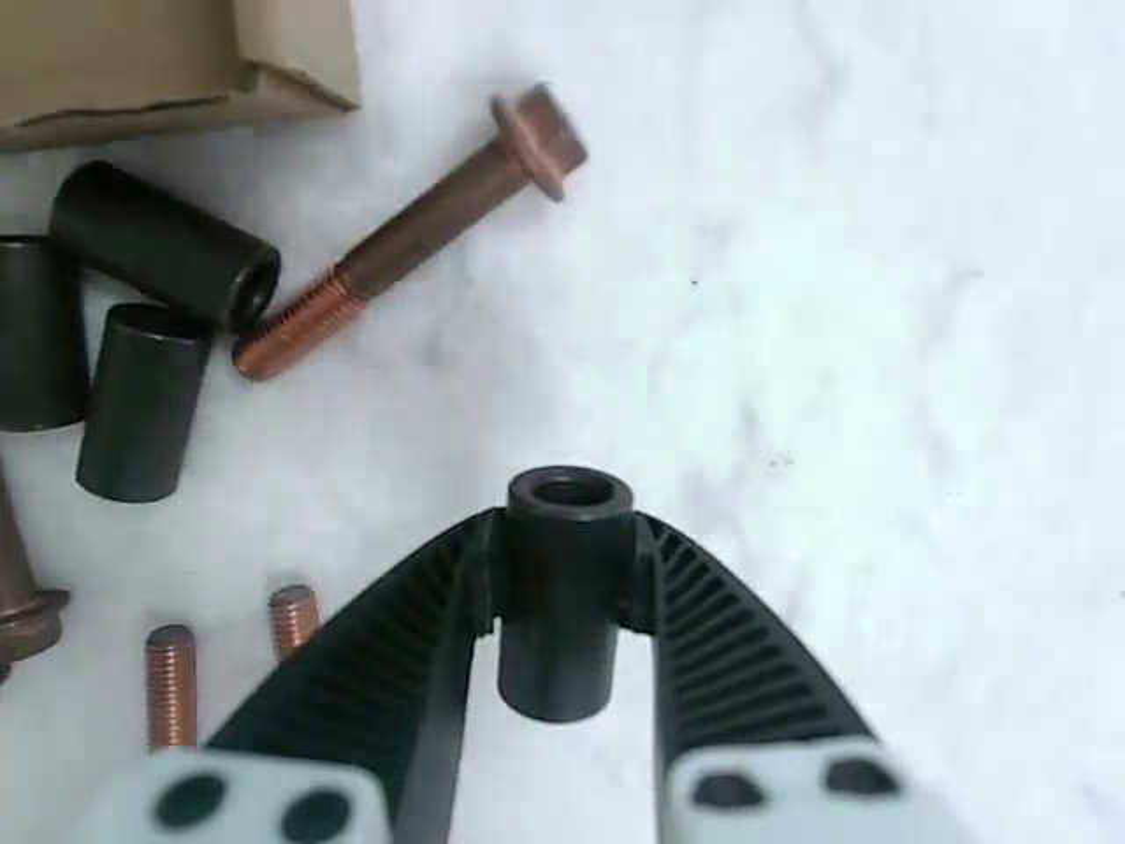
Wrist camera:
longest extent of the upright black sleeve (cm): 4.1
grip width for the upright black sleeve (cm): 1.9
